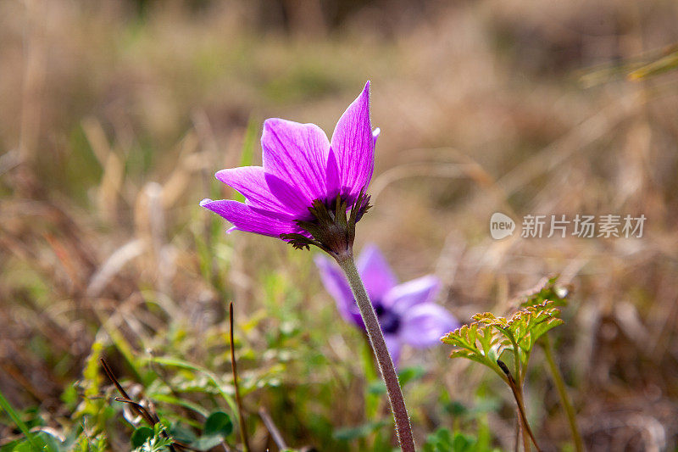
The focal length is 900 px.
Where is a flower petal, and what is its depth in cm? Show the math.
Location: (354, 146)
Opposite edges: (351, 195), (365, 83)
Apparent size = √((365 - 351)² + (195 - 83)²) = 113 px
Actual size ≈ 3.2 cm
Distance = focal length · actual size / apparent size = 900 · 3.2 / 113 = 25.5 cm
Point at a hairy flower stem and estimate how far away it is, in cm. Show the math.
Location: (380, 352)
Opposite edges: (346, 253), (414, 450)
Apparent size = √((414 - 346)² + (450 - 253)²) = 208 px
Actual size ≈ 5.8 cm
Distance = focal length · actual size / apparent size = 900 · 5.8 / 208 = 25.1 cm
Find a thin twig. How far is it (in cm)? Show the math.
Location: (132, 403)
Opposite edges: (99, 358), (175, 451)
Apparent size = √((175 - 99)² + (451 - 358)²) = 120 px
Actual size ≈ 3.7 cm
Distance = focal length · actual size / apparent size = 900 · 3.7 / 120 = 27.8 cm
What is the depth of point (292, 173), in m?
0.256
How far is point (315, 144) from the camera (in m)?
0.256
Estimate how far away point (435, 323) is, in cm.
38.1
